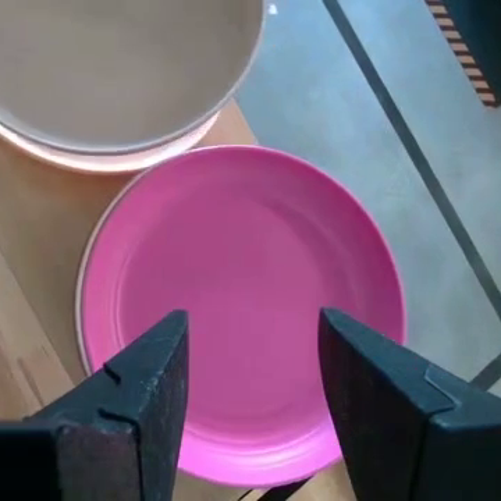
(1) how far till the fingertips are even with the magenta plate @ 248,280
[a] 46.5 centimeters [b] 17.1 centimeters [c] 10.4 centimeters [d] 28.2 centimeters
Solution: [b]
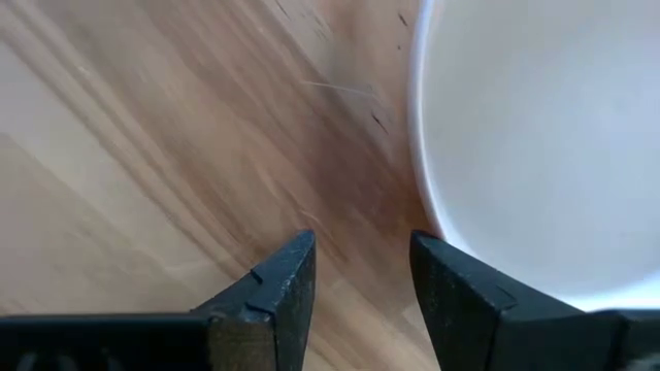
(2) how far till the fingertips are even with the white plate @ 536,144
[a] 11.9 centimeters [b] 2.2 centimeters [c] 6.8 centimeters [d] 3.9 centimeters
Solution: [b]
